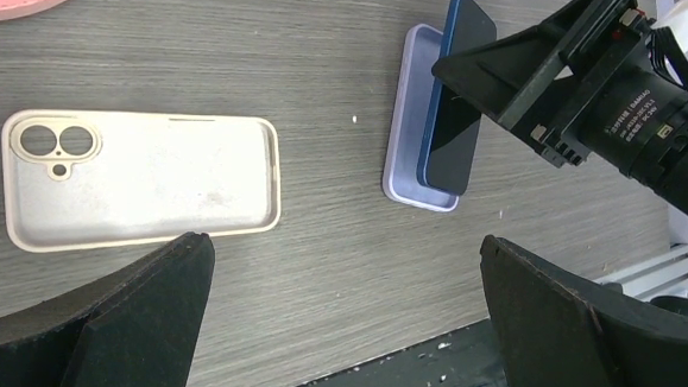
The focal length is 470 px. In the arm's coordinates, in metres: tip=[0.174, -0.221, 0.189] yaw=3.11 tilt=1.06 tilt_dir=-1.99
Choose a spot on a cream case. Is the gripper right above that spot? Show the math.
Cream case: at (141, 173)
Going straight down, the gripper lands at: (193, 236)
Offset right in the picture ≈ -0.031 m
Offset up in the picture ≈ 0.038 m
Picture right, in the arm's axes = (cos(yaw), sin(yaw)) = (cos(3.11), sin(3.11)) = (-1.000, 0.032)
Picture up, in the arm's axes = (-sin(yaw), cos(yaw)) = (-0.032, -1.000)
Move = offset right * picture right + offset up * picture up = -0.031 * (-1.000, 0.032) + 0.038 * (-0.032, -1.000) = (0.030, -0.039) m
Target = tip + move = (0.174, -0.221) + (0.030, -0.039) = (0.204, -0.260) m
Distance to move = sqrt(0.030^2 + (-0.039)^2) = 0.049 m
Lined up (within 0.02 m)? 0.049 >= 0.02, so no
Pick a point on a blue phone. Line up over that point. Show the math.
Blue phone: at (450, 108)
Going straight down, the gripper lands at: (193, 236)
Offset right in the picture ≈ 0.175 m
Offset up in the picture ≈ 0.095 m
Picture right, in the arm's axes = (cos(yaw), sin(yaw)) = (cos(3.11), sin(3.11)) = (-1.000, 0.032)
Picture up, in the arm's axes = (-sin(yaw), cos(yaw)) = (-0.032, -1.000)
Move = offset right * picture right + offset up * picture up = 0.175 * (-1.000, 0.032) + 0.095 * (-0.032, -1.000) = (-0.178, -0.089) m
Target = tip + move = (0.174, -0.221) + (-0.178, -0.089) = (-0.004, -0.310) m
Distance to move = sqrt((-0.178)^2 + (-0.089)^2) = 0.199 m
Already lined up (within 0.02 m)? 0.199 >= 0.02, so no
